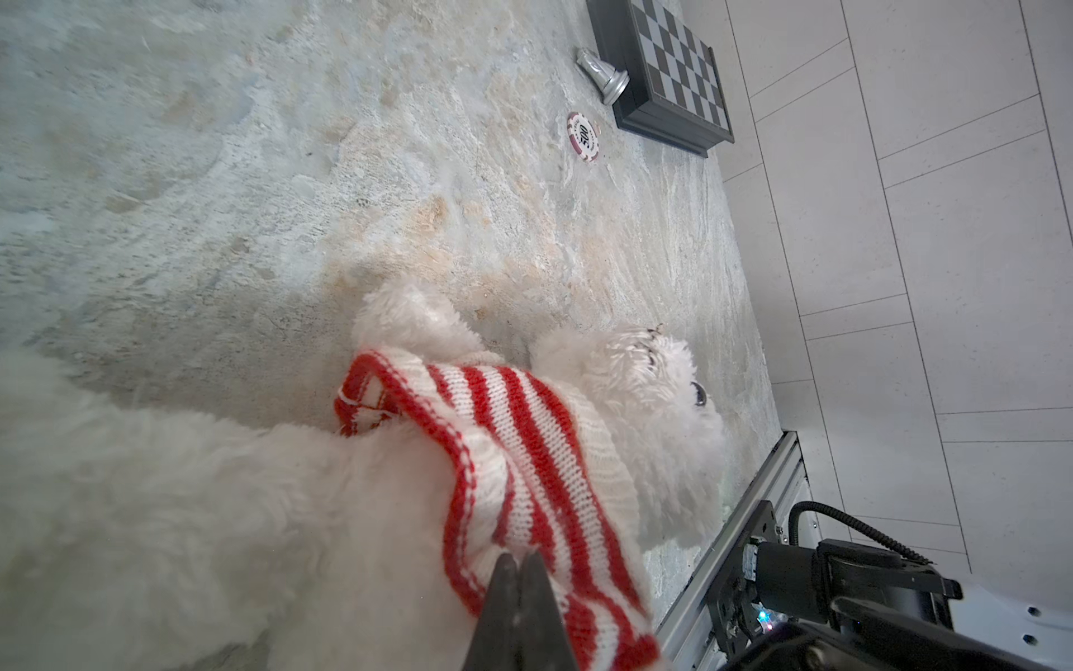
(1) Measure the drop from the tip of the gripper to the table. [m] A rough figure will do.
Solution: 0.10 m.
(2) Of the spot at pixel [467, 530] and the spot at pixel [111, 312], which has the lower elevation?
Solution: The spot at pixel [111, 312].
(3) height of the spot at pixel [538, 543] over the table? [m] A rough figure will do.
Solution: 0.10 m.
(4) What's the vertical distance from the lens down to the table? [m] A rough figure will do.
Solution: 0.18 m.
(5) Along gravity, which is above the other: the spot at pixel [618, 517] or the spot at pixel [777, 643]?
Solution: The spot at pixel [777, 643].
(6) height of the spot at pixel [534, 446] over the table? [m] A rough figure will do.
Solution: 0.09 m.
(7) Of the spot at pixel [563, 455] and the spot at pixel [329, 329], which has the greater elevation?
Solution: The spot at pixel [563, 455].
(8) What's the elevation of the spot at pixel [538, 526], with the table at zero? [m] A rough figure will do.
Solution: 0.10 m.
